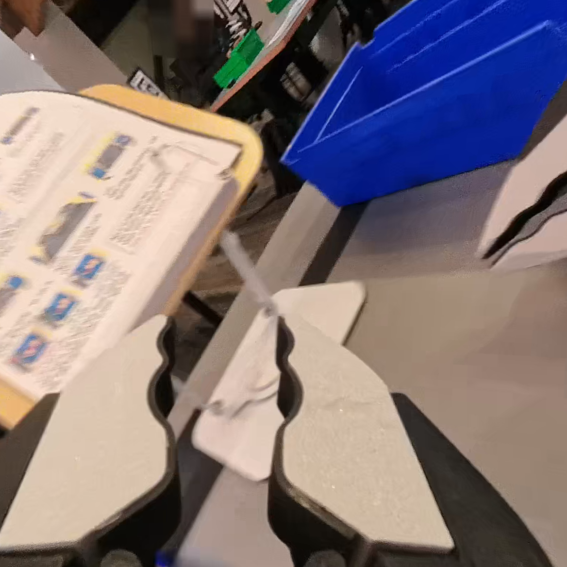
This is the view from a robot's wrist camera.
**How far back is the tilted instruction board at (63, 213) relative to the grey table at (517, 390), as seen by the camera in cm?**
9.9 cm.

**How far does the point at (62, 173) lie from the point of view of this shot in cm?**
37.9 cm.

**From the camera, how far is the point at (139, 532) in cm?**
5.9 cm.

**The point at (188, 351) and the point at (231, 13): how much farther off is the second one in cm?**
127.2 cm.

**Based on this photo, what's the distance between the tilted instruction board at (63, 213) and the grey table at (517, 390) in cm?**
38.7 cm.

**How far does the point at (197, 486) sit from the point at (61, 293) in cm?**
24.3 cm.

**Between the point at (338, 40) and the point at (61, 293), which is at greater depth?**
The point at (338, 40).

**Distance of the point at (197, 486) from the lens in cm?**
38.4 cm.

